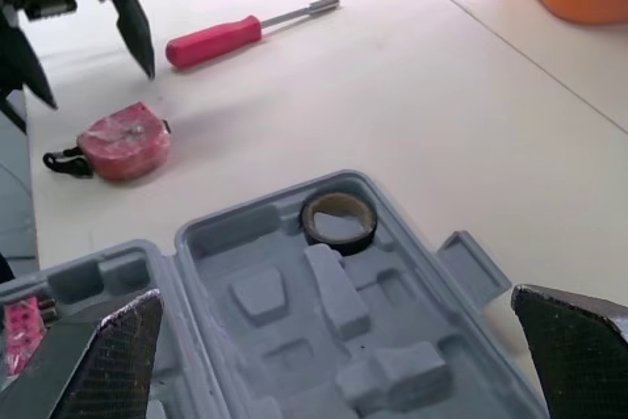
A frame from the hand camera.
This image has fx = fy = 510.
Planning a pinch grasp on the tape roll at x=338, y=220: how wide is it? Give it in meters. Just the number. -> 0.044
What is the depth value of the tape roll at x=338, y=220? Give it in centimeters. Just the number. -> 29.9
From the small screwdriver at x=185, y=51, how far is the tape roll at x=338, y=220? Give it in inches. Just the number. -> 9.0
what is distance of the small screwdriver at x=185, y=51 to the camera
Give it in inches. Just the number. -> 16.7
